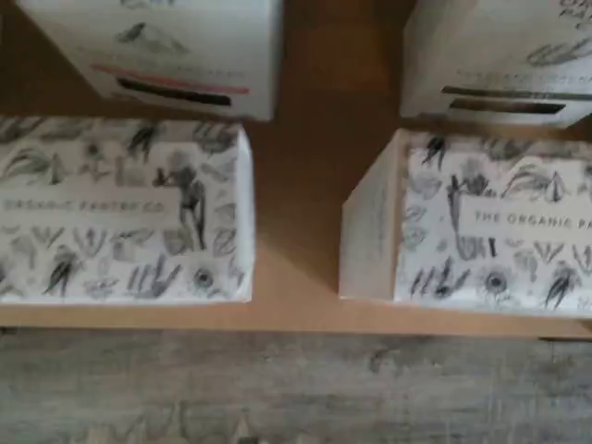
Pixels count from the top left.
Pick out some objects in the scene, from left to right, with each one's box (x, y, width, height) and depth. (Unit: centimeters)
- white patterned box: [0, 117, 254, 188]; 19.4 cm
- white cardboard box: [18, 0, 265, 120]; 28.9 cm
- white patterned box: [340, 130, 252, 187]; 20.0 cm
- white cardboard box: [401, 0, 191, 127]; 30.4 cm

